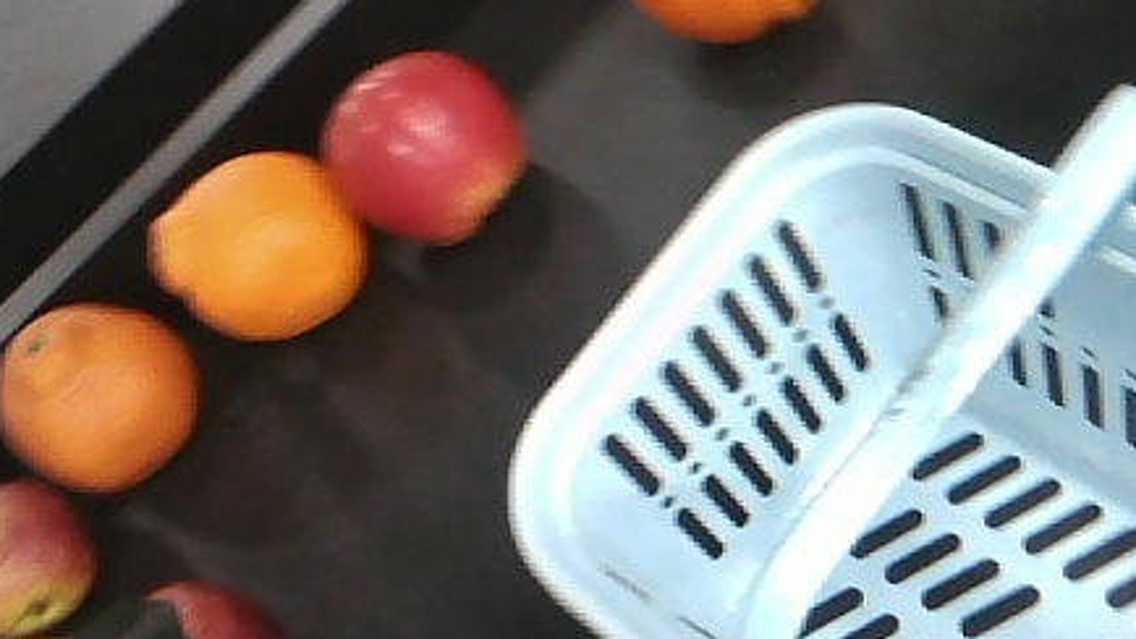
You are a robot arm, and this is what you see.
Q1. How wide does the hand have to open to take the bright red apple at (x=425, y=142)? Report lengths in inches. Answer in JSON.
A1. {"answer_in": 3.5}

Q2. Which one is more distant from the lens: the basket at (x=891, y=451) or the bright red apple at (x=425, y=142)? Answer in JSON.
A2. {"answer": "bright red apple"}

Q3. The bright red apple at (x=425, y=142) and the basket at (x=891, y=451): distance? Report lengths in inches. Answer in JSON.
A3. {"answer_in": 15.7}

